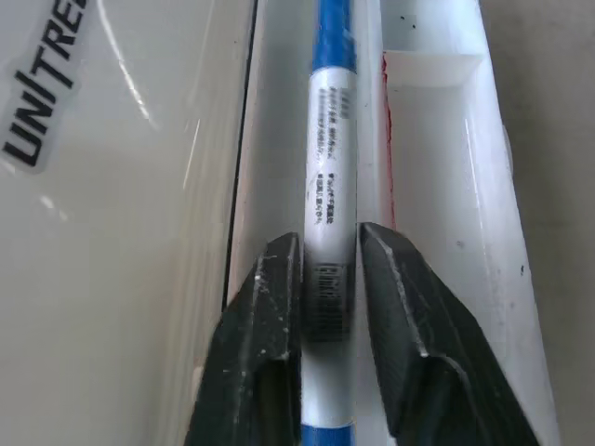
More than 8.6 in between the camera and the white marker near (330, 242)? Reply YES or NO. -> NO
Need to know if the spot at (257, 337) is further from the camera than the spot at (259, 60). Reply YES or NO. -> NO
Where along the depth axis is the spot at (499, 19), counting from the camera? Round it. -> 6 in
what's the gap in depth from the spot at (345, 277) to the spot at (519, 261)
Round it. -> 1 in
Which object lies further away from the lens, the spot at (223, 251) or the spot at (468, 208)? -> the spot at (468, 208)
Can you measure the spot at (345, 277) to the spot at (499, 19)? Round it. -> 6 in
